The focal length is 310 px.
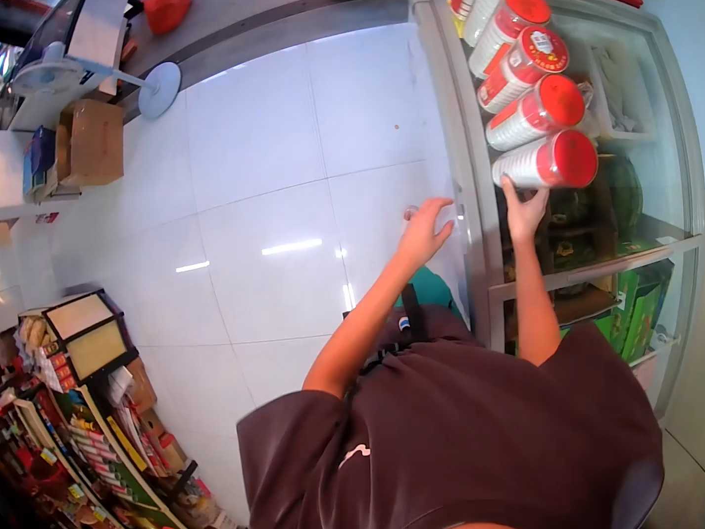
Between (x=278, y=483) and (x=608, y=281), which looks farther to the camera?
(x=608, y=281)

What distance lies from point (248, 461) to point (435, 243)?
45.3 cm

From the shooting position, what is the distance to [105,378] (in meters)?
1.466

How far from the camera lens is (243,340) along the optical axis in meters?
1.638

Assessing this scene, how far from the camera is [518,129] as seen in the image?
44.4cm

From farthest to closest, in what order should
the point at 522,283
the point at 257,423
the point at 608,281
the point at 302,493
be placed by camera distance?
the point at 608,281
the point at 522,283
the point at 257,423
the point at 302,493

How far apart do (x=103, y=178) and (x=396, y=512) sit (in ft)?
8.034

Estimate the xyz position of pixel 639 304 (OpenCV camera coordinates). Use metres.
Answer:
(0.916, 0.143, 0.649)

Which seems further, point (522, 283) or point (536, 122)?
point (522, 283)

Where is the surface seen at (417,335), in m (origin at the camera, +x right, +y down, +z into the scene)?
(0.119, 0.132, 0.547)

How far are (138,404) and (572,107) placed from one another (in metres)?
2.690

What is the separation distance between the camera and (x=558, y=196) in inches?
29.84

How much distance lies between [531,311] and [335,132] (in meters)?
1.265

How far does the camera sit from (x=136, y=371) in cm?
173.6

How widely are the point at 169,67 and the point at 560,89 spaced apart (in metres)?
2.055

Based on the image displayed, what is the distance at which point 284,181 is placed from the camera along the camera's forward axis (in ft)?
4.795

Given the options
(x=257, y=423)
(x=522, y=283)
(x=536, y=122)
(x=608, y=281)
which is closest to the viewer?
(x=257, y=423)

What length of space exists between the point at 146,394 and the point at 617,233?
2844 millimetres

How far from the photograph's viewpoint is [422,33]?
56.7cm

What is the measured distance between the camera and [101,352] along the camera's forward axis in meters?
1.566

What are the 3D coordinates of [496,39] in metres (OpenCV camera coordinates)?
(0.256, -0.415, 0.401)

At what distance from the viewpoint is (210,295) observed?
1658mm
